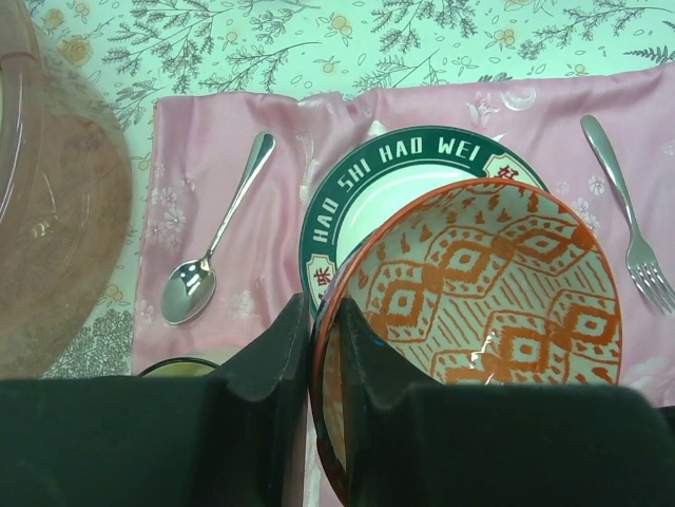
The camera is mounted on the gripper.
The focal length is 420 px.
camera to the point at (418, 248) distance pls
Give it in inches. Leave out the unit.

6.2

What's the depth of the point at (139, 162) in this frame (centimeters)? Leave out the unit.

34.9

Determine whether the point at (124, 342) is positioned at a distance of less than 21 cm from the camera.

Nope.

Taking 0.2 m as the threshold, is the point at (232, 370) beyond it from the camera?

Nope.

